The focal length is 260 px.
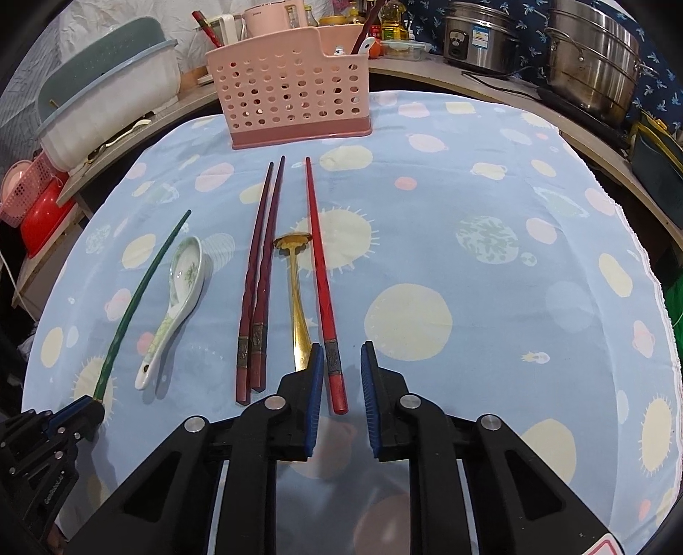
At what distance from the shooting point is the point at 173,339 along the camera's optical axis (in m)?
0.15

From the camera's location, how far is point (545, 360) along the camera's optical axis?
0.392ft

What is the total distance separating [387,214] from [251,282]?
4.47 inches

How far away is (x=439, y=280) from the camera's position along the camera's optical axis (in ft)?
0.53

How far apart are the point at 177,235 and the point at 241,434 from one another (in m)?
0.22

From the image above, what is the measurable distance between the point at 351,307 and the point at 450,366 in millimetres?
67

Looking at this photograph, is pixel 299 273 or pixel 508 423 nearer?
pixel 508 423

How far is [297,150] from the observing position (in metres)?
0.27

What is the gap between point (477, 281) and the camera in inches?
6.21

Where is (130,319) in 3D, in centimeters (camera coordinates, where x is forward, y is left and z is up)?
(16.8, 17.9, -2.7)

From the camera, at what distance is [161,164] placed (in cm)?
31.5

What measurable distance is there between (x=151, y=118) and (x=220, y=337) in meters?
0.60

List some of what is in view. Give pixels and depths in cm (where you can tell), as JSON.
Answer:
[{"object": "red chopstick", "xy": [320, 278], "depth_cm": 16.9}, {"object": "steel steamer pot", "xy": [593, 59]}, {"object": "rice cooker", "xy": [477, 38]}]

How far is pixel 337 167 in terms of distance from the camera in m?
0.24

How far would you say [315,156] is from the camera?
10.12 inches

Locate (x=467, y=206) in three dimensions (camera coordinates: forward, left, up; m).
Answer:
(0.197, -0.103, 0.067)

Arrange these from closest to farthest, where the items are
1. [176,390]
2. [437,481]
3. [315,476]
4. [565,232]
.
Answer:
[437,481] < [315,476] < [176,390] < [565,232]

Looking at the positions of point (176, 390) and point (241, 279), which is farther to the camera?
point (241, 279)
